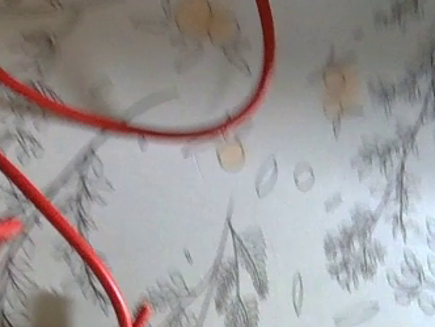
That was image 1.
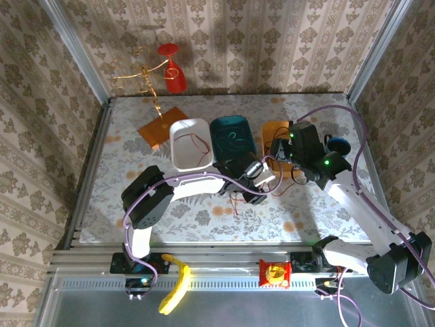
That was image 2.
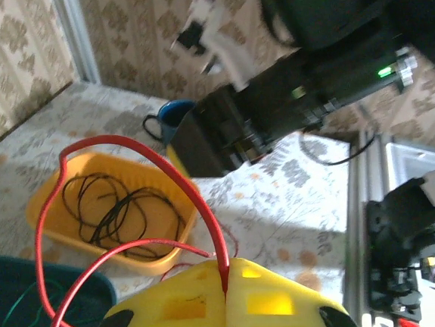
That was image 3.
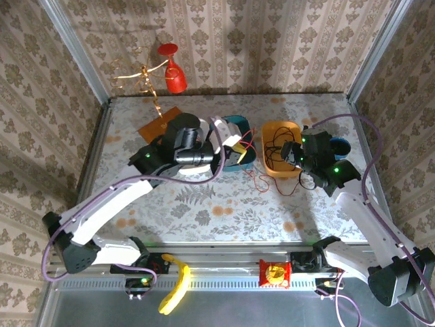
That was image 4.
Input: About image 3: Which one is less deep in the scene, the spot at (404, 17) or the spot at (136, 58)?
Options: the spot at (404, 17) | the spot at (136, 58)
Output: the spot at (404, 17)
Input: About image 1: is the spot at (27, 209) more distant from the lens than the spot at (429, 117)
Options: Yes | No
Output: No
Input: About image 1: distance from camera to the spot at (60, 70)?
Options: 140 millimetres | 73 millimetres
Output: 140 millimetres
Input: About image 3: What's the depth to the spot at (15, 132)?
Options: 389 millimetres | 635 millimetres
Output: 635 millimetres
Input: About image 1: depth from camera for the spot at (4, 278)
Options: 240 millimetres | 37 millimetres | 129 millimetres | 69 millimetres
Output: 129 millimetres
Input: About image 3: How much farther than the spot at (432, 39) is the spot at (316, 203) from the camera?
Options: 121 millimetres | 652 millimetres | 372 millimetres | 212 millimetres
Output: 372 millimetres
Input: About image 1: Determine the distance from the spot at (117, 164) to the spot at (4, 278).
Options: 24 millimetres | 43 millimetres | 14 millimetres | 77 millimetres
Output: 43 millimetres
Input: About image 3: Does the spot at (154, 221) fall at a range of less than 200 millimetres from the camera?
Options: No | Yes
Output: No
